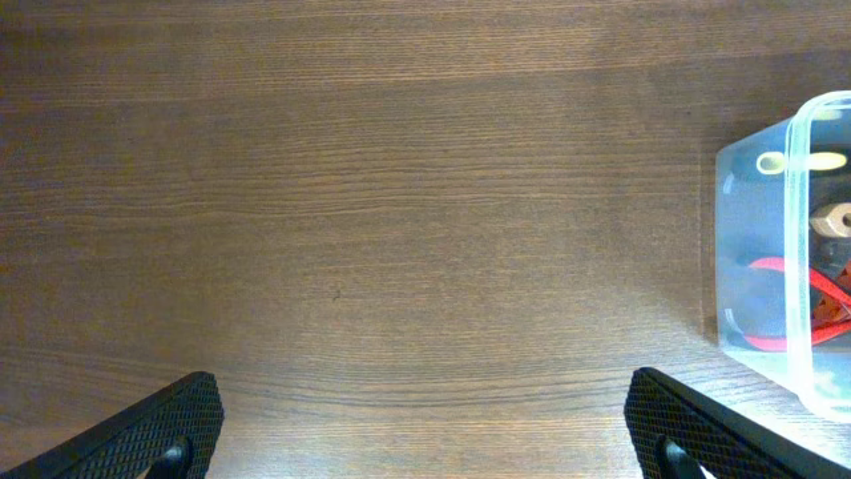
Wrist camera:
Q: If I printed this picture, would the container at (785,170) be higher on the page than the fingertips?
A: Yes.
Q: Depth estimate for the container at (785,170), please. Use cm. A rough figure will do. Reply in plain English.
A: The depth of the container is 24 centimeters.
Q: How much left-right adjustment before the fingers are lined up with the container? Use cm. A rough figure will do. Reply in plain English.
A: The off-center distance of the container from the gripper centerline is 20 centimeters right.
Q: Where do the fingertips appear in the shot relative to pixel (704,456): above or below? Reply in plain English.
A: In the shot, the fingertips are above pixel (704,456).
